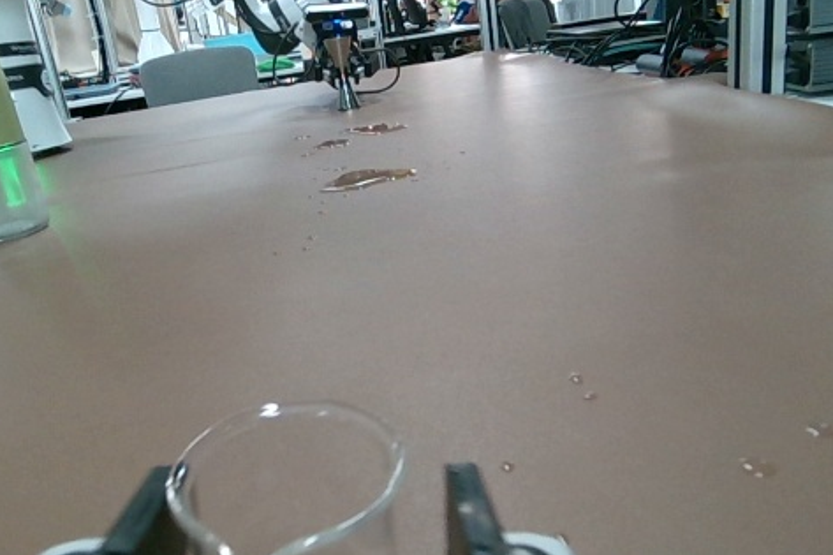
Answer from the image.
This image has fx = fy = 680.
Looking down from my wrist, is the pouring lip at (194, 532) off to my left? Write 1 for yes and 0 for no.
1
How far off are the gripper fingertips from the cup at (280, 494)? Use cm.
About 1.1 centimetres
